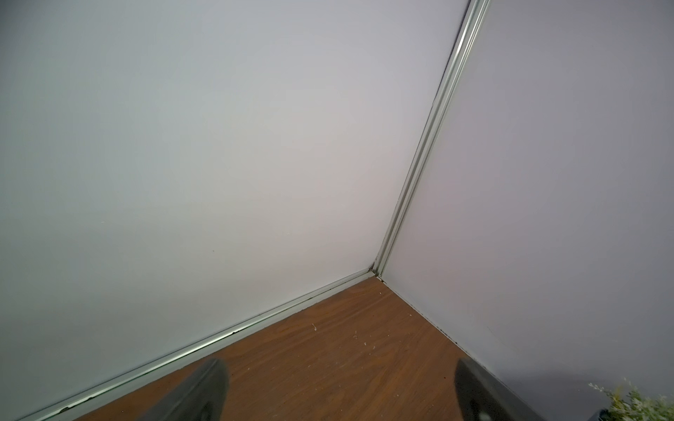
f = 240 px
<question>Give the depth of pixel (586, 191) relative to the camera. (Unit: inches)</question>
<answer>Somewhere near 17.2 in.</answer>
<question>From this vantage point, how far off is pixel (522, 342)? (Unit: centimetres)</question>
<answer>Close to 54.0 cm.</answer>
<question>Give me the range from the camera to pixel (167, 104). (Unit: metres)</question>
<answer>The camera is 0.260 m from pixel (167, 104).</answer>
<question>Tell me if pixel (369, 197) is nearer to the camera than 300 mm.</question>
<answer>Nope</answer>
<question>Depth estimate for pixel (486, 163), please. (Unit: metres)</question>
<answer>The depth is 0.534 m.</answer>
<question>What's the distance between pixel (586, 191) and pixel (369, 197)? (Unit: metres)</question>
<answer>I get 0.408 m.</answer>
